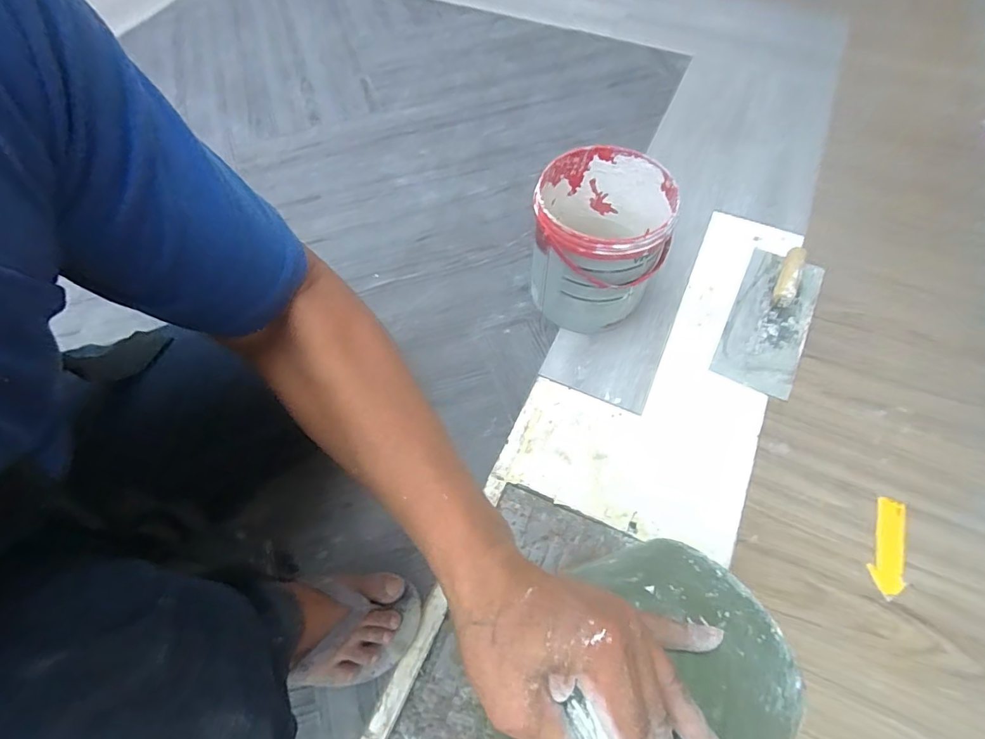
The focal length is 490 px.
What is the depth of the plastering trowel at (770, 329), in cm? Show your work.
Edge pixels: (812, 264), (769, 396)
True size: about 20.4 cm
Size in pixels = sqrt((812 - 769)^2 + (396 - 264)^2) = 139 px
Distance = focal length * true size / size in pixels = 490 * 20.4 / 139 = 71.9 cm
